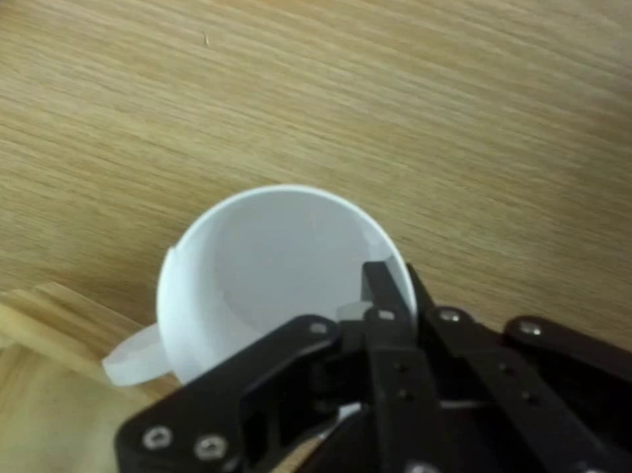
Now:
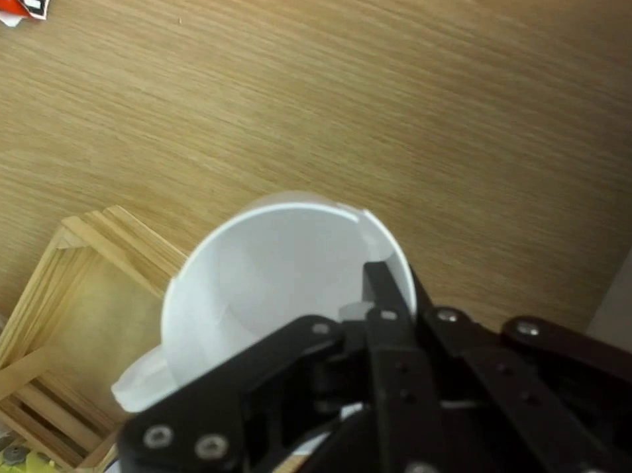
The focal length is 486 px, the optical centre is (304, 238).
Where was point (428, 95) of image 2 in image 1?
[565, 141]
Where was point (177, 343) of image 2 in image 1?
moved
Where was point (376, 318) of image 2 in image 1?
on the gripper
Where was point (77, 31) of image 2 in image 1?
[38, 53]
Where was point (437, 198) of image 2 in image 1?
[587, 280]
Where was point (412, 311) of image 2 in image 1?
on the gripper
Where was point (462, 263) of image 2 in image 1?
hidden
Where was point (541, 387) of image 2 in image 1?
on the gripper
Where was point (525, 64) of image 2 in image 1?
out of view
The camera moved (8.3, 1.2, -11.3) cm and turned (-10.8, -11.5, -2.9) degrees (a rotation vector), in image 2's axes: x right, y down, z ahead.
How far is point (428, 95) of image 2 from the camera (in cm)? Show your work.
Same point in image 1: (565, 141)
Lens distortion: small
Without the rotation = (565, 141) rotated by (10.8, 11.5, 2.9) degrees = (739, 37)
Shift in x = 739 - 428 = 311 px
Pixels from centre = 739 - 304 = 435 px
Depth = (focal length * move right - pixels from centre * move ahead) / shift = (486 * 8.3 - 435 * (-11.3)) / 311 = (4033.8 - (-4915.5)) / 311 = 8949.3 / 311 = 28.8 cm
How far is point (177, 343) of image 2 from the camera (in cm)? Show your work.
Same point in image 1: it moved, so can't triangulate
Estimated depth ~ 17.2 cm
